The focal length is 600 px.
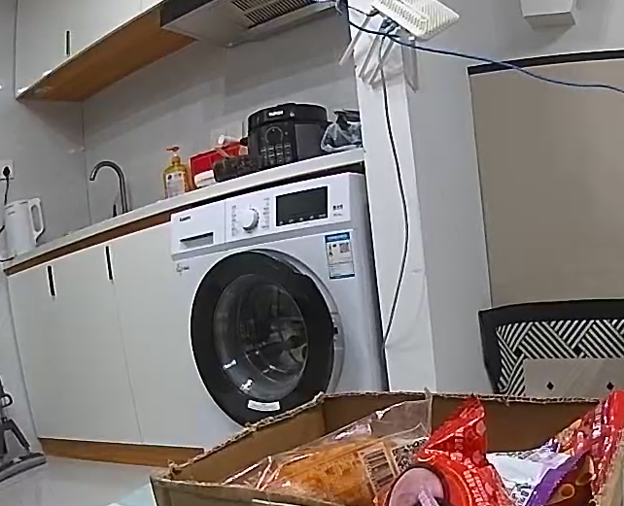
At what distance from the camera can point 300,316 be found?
1607mm

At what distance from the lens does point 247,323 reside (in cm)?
169.9

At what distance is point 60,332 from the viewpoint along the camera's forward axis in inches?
90.19

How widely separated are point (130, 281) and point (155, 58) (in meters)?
1.197

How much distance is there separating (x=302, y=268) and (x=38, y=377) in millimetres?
1601

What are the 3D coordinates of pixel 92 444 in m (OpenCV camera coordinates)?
(-0.925, 0.721, 2.258)

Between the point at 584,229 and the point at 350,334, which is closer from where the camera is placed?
the point at 350,334

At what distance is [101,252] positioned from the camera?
6.857 ft

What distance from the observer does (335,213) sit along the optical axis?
146.3 centimetres

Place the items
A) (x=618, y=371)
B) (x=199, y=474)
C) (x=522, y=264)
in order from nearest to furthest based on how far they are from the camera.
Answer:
1. (x=199, y=474)
2. (x=618, y=371)
3. (x=522, y=264)

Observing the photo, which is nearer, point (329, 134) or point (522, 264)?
point (329, 134)

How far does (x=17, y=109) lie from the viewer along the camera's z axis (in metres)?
2.649

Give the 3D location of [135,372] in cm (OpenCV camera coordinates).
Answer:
(-63.6, 39.2, 204.4)

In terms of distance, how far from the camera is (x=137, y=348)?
6.629ft

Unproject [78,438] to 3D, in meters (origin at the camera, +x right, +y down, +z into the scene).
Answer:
(-1.017, 0.714, 2.322)

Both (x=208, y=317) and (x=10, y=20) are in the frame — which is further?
(x=10, y=20)

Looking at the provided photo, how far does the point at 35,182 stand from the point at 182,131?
2.635 feet

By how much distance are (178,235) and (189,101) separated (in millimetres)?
1027

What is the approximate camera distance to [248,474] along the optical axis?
0.288m

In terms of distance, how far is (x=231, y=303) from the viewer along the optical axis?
5.450 ft

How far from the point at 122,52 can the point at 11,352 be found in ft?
4.606

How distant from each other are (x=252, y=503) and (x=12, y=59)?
3.045m

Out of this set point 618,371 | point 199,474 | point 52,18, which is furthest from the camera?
point 52,18
